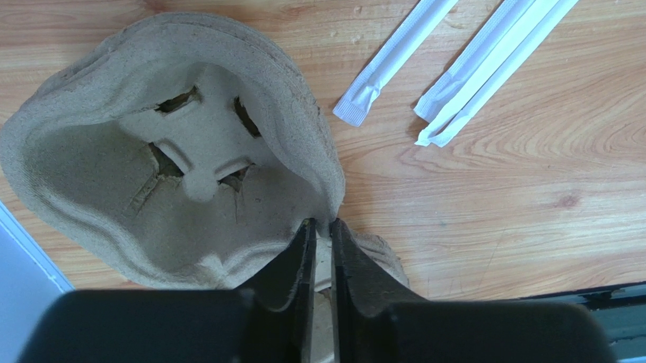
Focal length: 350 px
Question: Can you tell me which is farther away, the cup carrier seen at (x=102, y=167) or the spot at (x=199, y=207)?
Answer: The spot at (x=199, y=207)

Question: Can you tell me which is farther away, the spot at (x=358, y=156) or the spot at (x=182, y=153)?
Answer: The spot at (x=358, y=156)

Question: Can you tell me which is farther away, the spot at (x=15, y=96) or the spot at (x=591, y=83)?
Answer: The spot at (x=591, y=83)

